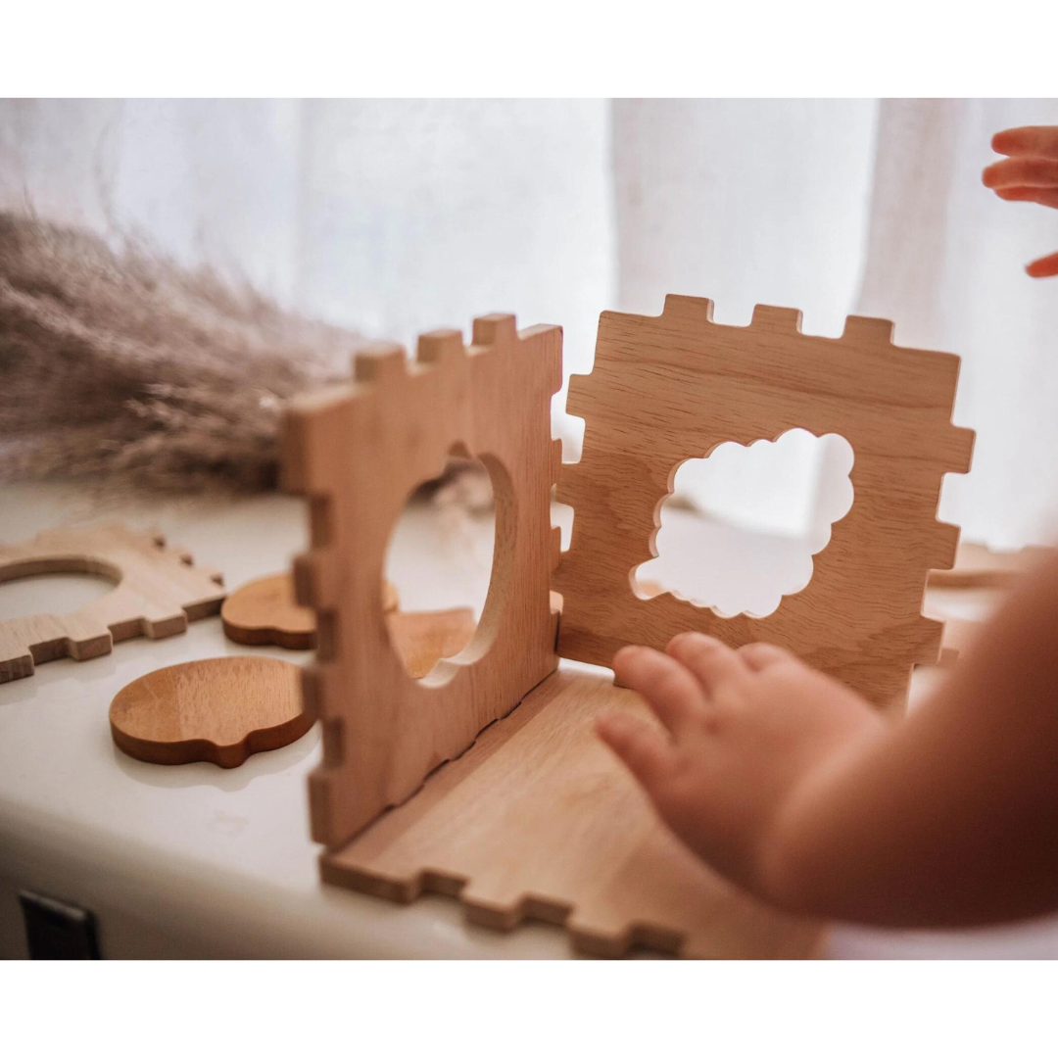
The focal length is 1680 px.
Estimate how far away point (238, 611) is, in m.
0.744
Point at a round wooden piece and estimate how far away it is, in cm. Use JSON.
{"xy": [210, 712], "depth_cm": 64.7}
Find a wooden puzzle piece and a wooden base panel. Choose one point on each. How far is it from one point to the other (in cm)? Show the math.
Wooden puzzle piece: pixel (360, 523), depth ~ 52.0 cm
Wooden base panel: pixel (562, 841), depth ~ 55.6 cm
Gap in the image plane ~ 12.3 cm
Depth gap = 55.6 - 52.0 = 3.6 cm
Straight-line distance = sqrt(gap in the image plane**2 + depth gap**2) = sqrt(12.3**2 + 3.6**2) = 12.8 cm
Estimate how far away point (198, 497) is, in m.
0.913
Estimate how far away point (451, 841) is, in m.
0.556
